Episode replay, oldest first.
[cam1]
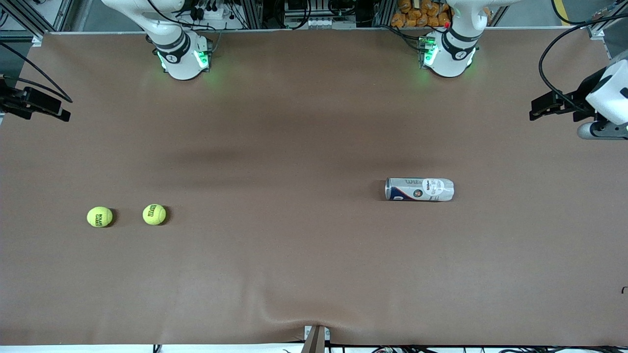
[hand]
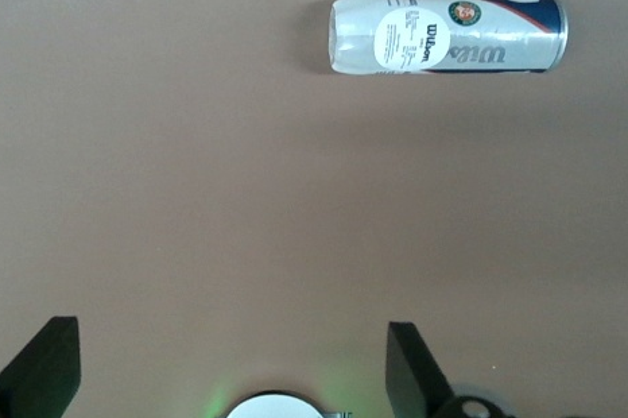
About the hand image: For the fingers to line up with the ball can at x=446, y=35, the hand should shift 174 mm to the right.
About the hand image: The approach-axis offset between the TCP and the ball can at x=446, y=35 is 326 mm.
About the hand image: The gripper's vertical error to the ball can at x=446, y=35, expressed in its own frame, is 142 mm up.
